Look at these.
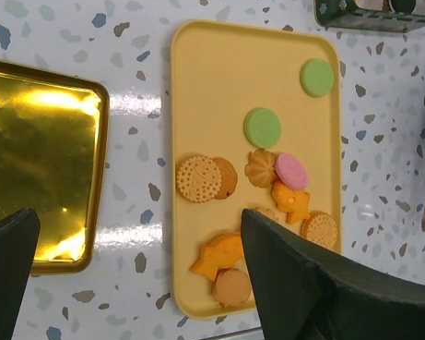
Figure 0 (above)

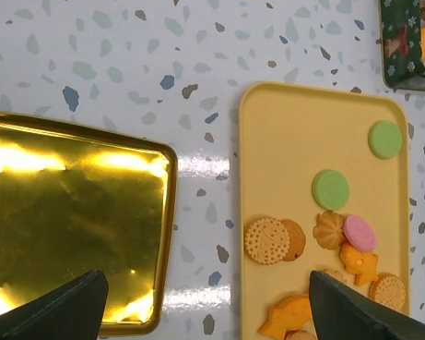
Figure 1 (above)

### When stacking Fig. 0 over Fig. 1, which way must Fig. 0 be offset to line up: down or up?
Down

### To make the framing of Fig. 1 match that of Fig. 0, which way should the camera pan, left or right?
Right

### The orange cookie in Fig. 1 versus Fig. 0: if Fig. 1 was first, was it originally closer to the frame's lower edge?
Yes

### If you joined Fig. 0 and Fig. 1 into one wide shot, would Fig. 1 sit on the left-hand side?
Yes

